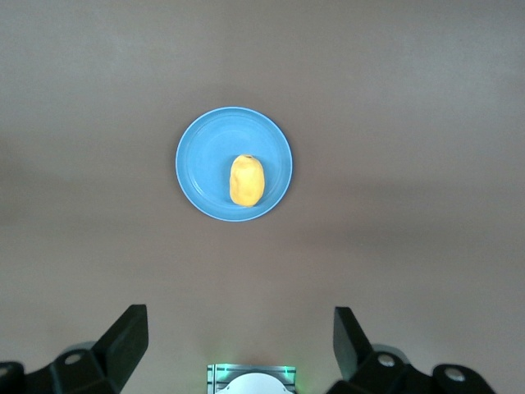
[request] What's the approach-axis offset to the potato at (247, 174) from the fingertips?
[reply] About 36.1cm.
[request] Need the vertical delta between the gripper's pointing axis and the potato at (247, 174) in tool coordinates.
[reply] About 5.7cm up.
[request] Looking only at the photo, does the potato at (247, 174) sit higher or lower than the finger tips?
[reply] In the photo, the potato at (247, 174) appears higher than the finger tips.
